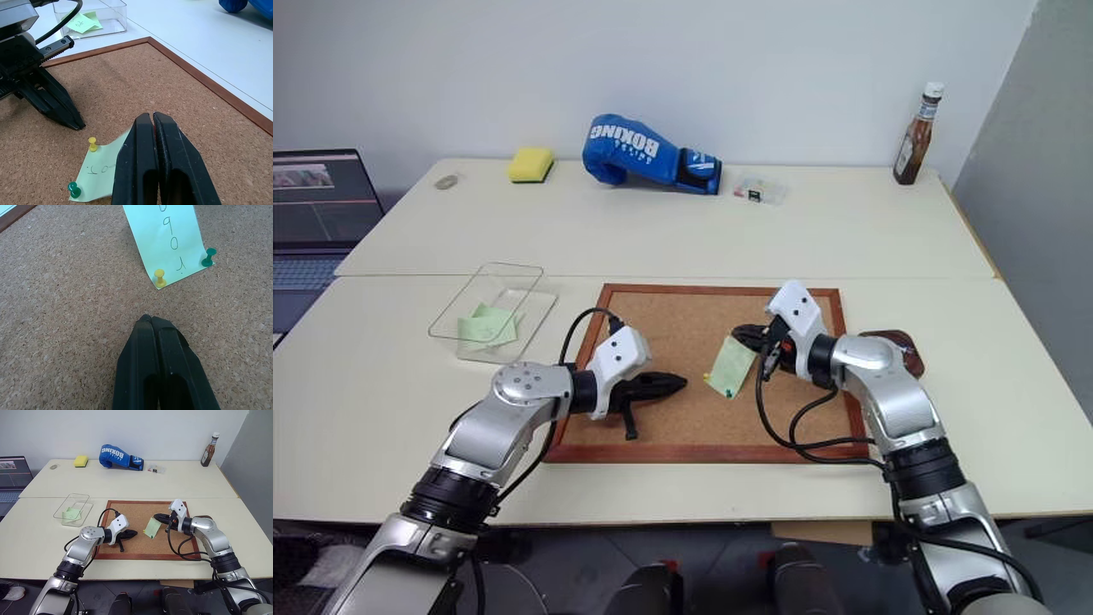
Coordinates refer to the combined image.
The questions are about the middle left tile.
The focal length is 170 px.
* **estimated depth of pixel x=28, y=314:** 0.116 meters.
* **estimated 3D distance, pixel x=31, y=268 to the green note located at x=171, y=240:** 0.116 meters.
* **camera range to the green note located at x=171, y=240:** 0.128 meters.
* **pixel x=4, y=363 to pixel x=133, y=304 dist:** 0.087 meters.
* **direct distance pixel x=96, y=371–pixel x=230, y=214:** 0.183 meters.
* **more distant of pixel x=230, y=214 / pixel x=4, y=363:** Pixel x=230, y=214.
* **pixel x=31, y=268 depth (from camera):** 0.138 meters.
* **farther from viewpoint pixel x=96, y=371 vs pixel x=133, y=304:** Pixel x=133, y=304.
